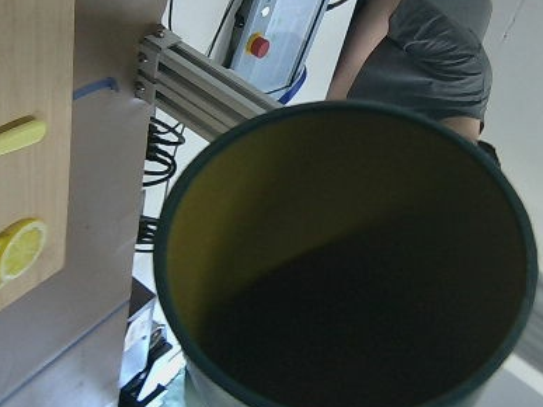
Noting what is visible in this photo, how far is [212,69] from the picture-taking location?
562 millimetres

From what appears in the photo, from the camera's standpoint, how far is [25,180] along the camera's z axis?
1.748ft

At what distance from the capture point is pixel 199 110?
22.33 inches

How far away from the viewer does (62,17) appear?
46.0 cm

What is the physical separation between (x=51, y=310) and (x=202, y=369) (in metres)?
0.663

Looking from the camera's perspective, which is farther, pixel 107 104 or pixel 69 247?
pixel 69 247

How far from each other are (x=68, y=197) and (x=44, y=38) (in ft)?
0.591

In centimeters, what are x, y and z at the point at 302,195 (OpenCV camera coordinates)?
(0.8, -0.2, 16.8)

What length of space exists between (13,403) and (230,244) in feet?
2.370

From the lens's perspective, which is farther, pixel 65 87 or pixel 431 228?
pixel 65 87

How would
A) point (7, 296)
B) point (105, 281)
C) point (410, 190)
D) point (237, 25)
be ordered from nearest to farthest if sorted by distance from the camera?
point (410, 190), point (7, 296), point (105, 281), point (237, 25)

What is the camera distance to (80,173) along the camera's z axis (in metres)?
0.621

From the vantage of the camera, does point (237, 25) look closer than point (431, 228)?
No

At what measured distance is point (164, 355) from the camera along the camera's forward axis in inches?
56.99

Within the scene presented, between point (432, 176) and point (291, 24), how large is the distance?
2.903ft

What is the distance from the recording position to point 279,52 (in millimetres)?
1013

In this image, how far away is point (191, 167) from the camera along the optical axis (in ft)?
0.465

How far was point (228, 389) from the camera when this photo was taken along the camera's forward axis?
0.114 meters

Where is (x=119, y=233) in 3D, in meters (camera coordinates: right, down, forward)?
(-0.173, 0.034, 0.758)

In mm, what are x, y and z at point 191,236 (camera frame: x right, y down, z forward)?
(-18, 7, 149)

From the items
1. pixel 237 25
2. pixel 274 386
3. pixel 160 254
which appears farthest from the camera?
pixel 237 25

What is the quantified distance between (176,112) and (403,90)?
990mm

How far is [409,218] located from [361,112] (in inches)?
1.27
